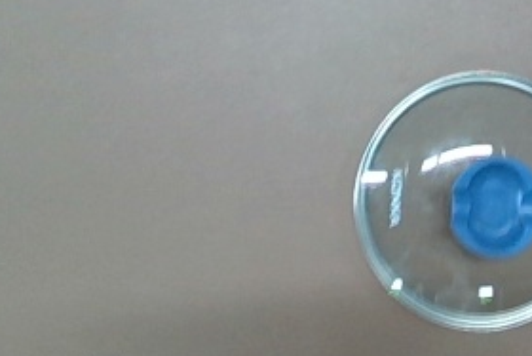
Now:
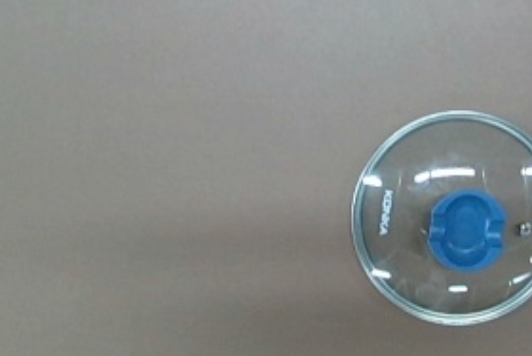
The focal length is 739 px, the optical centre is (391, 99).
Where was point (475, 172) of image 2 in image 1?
[494, 148]
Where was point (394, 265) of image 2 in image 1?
[409, 267]
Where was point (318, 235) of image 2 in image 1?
[317, 233]
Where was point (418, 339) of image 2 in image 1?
[447, 351]
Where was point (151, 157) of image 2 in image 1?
[110, 155]
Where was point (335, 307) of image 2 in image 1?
[344, 319]
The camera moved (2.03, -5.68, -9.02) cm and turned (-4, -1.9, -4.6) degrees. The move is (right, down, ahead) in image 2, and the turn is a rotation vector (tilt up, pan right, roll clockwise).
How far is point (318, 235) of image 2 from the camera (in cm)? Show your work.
Same point in image 1: (317, 233)
Lens distortion: small
Corrected for the turn = (317, 233) rotated by (4, 1.9, 4.6) degrees = (334, 175)
Parallax in y = 175 - 235 = -60 px
Pixels from centre = 175 - 99 = 76 px
Depth = (focal length * move down - pixels from centre * move ahead) / parallax = (739 * (-5.68) - 76 * (-9.02)) / (-60) = (-4197.52 - (-685.52)) / (-60) = -3512 / (-60) = 58.5 cm
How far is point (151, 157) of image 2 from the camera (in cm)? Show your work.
Same point in image 1: (110, 155)
Lens distortion: small
Corrected for the turn = (110, 155) rotated by (4, 1.9, 4.6) degrees = (137, 82)
Parallax in y = 82 - 157 = -75 px
Pixels from centre = 82 - 99 = -17 px
Depth = (focal length * move down - pixels from centre * move ahead) / parallax = (739 * (-5.68) - (-17) * (-9.02)) / (-75) = (-4197.52 - 153.34) / (-75) = -4350.86 / (-75) = 58.0 cm
